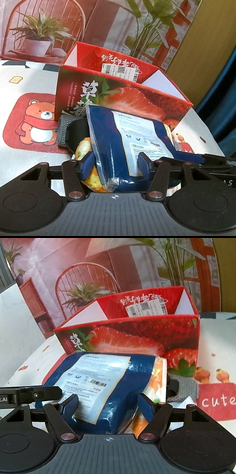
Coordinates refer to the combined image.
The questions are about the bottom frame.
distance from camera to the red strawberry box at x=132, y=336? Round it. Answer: The depth is 9 in.
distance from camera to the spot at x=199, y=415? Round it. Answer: The depth is 3 in.
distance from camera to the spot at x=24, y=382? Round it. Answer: The depth is 16 in.
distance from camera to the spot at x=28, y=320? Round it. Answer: The depth is 42 in.
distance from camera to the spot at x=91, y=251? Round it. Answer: The depth is 21 in.
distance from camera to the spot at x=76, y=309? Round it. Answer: The depth is 31 in.
